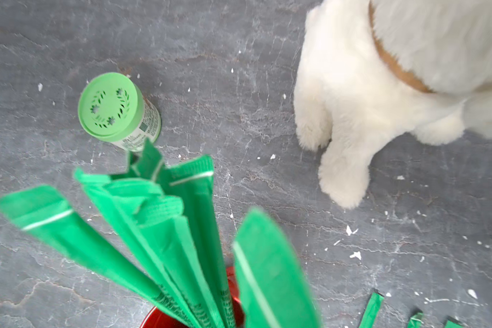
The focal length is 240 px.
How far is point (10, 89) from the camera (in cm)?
33.2
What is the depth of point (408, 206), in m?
0.250
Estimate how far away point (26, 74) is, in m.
0.332
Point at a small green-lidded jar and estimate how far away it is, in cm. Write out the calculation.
Pixel: (119, 118)
Edges: (94, 136), (141, 94)
Apparent size = sqrt((141 - 94)**2 + (136 - 94)**2) = 63 px
Physical size ~ 6.3 cm
Depth = focal length * physical size / apparent size = 240 * 6.3 / 63 = 24.0 cm
